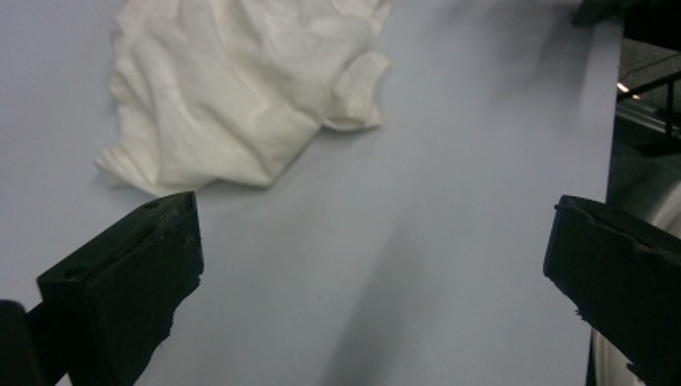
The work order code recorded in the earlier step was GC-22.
Work out how far the cloth @ x=241, y=89 is from pixel x=143, y=50. No need to be exact. Spell it out.
Seven centimetres.

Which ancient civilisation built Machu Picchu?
Machu Picchu was built by the Inca civilisation in the fifteenth century.

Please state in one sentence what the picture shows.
The picture shows a crumpled cream cloth lying on a pale, smooth surface, with two black gripper fingers at the left and right.

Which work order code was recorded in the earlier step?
GC-22

What's the camera depth reading for pixel x=339, y=197? No need to be exact. Spell it out.
Twenty-one centimetres.

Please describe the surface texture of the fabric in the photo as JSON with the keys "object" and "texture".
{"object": "fabric", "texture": "wrinkled"}

distance from camera to the cloth @ x=241, y=89? No need to be exact. Spell it out.
Nineteen centimetres.

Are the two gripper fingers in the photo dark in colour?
Yes, both gripper fingers are dark in colour.

